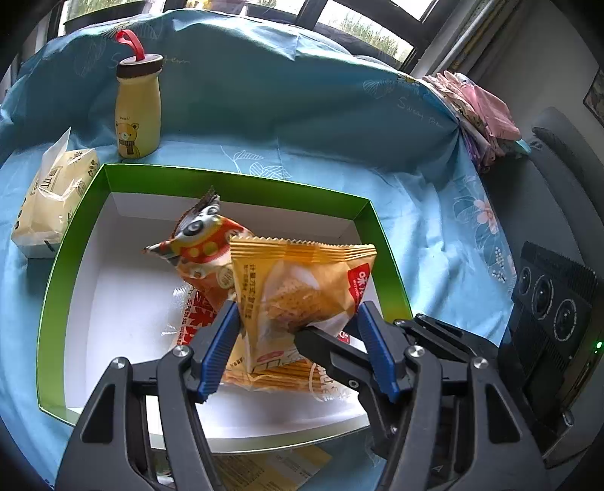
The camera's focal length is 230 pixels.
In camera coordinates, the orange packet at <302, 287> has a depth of 4.1 inches.
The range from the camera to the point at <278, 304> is 4.1 inches.
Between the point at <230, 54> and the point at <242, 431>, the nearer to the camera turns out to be the point at <242, 431>.
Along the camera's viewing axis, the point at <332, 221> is 10.0 inches out.
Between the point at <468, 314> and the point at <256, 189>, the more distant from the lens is the point at <468, 314>.
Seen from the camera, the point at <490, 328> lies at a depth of 12.6 inches.
